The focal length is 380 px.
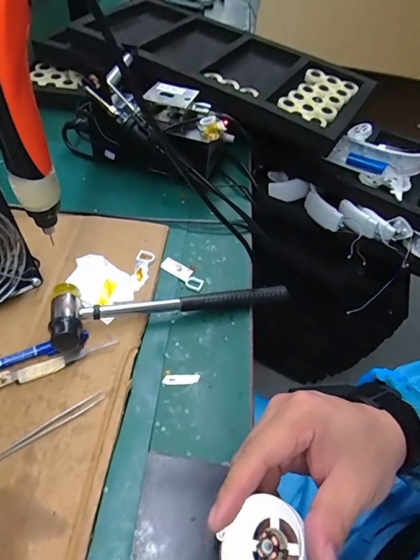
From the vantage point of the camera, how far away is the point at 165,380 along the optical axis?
38.7cm

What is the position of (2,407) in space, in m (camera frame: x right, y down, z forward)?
(-0.189, 0.117, 0.345)

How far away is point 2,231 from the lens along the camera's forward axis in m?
0.367

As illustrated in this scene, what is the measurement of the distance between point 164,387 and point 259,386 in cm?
89.1

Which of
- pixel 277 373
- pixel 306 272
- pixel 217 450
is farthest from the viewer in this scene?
pixel 277 373

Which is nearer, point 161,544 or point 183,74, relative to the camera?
point 161,544

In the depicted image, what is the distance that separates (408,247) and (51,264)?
0.585m

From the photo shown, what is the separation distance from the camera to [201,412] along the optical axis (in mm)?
369

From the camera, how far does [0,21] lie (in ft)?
0.694

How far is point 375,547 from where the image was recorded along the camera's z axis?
1.152ft

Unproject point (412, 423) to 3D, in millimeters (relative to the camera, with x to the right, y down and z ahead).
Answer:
(146, 103, 272)

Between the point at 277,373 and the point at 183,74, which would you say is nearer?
the point at 183,74

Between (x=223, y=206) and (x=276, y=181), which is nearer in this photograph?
(x=223, y=206)

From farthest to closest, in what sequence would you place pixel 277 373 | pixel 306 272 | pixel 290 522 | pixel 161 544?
1. pixel 277 373
2. pixel 306 272
3. pixel 161 544
4. pixel 290 522

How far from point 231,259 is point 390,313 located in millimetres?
465

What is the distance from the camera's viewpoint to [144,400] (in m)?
0.367

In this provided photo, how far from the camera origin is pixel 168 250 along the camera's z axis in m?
0.486

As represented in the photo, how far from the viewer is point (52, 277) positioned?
440 millimetres

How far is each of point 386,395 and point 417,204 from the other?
46.9cm

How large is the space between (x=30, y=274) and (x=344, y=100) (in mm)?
529

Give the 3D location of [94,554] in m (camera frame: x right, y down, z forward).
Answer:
(-0.088, 0.209, 0.288)

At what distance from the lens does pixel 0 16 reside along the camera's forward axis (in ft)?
0.691

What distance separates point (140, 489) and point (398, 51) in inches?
32.68
